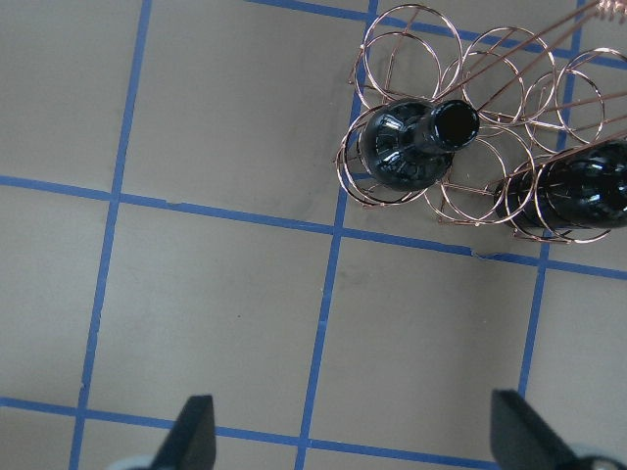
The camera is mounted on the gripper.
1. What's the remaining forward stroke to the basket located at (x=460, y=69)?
328 mm
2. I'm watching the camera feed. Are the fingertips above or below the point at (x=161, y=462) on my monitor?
above
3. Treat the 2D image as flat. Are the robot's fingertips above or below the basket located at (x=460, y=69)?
below
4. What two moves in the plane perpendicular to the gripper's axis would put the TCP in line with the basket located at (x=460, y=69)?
138 mm right / 201 mm up
